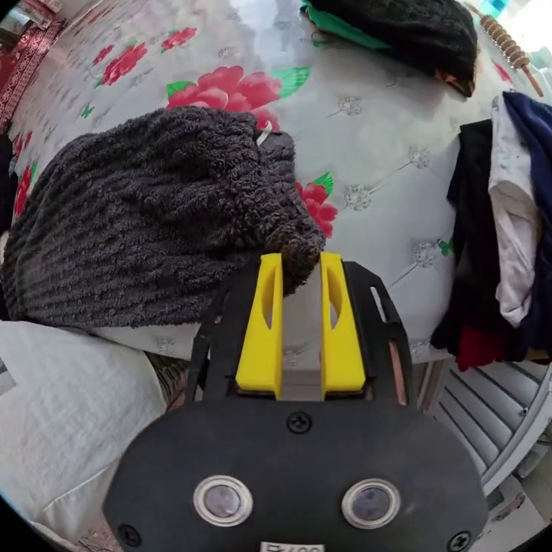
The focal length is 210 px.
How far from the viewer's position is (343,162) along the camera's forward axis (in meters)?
0.244

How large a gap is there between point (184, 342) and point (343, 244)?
292 millimetres

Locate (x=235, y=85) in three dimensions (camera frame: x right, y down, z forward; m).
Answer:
(-0.073, -0.306, 0.246)

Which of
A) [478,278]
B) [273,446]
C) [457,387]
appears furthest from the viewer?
[457,387]

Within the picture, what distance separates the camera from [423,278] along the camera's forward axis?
0.823 feet

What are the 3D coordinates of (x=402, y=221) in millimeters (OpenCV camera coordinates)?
(173, -74, 245)

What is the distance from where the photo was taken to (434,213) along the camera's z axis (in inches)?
9.29

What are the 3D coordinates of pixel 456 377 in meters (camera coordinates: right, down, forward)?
(0.950, 0.569, 0.775)

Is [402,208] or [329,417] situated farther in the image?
[402,208]

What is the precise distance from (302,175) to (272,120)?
0.099m

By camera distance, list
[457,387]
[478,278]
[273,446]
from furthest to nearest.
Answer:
[457,387] > [478,278] > [273,446]

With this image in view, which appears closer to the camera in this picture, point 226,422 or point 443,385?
point 226,422

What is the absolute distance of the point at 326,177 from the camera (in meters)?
0.250

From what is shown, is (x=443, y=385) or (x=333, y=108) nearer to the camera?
(x=333, y=108)

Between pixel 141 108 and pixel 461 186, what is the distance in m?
0.553

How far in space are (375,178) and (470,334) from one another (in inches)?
10.58

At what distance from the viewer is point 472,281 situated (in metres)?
0.175

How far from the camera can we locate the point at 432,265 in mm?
247

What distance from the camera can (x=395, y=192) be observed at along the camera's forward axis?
24.0 centimetres

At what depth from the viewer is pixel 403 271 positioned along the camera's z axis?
0.253m

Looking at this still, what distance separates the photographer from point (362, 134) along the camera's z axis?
9.19 inches

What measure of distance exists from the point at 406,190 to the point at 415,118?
13.1cm

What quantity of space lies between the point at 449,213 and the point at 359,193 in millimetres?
148
